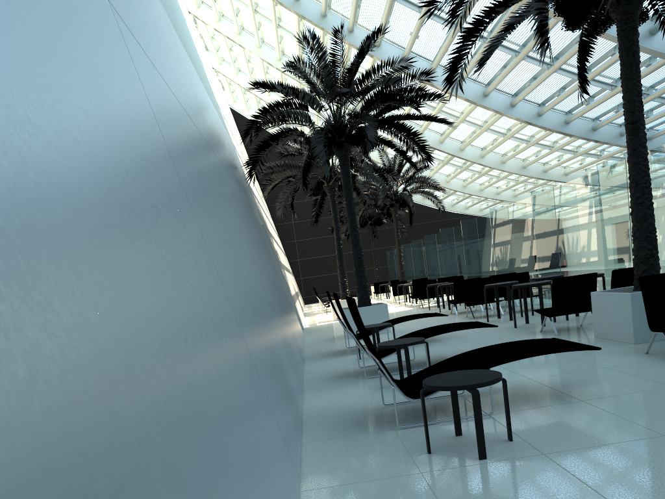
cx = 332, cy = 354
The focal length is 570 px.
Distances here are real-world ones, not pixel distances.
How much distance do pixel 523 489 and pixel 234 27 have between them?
25332mm

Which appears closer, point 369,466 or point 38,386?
point 38,386

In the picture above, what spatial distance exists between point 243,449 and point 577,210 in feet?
36.3

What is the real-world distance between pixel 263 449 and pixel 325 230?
116 ft

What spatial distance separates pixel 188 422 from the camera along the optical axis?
1821mm

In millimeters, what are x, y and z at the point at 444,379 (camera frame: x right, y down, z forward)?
(804, 174, 4063)

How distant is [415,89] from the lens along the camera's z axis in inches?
515

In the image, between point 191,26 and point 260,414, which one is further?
point 191,26

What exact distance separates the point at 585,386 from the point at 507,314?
793cm

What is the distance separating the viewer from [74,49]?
2.19 metres

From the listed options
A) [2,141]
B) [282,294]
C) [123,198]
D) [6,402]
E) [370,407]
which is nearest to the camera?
[6,402]

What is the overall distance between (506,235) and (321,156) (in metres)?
6.45

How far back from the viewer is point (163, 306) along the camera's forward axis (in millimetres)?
2067

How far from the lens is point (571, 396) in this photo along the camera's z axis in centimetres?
509

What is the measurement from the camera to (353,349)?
10.6m

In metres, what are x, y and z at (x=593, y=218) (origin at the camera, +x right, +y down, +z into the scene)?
(5.06, -2.64, 10.96)

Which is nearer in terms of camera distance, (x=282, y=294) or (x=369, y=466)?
(x=369, y=466)

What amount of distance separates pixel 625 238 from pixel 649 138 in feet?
38.3

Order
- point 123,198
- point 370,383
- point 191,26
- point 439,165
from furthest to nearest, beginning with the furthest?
point 439,165, point 191,26, point 370,383, point 123,198

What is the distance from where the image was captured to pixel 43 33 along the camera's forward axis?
1855mm

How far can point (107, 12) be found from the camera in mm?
3278

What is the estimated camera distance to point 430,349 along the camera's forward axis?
9.14m

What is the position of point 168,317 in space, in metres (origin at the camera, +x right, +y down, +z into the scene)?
(-0.60, -0.14, 2.07)
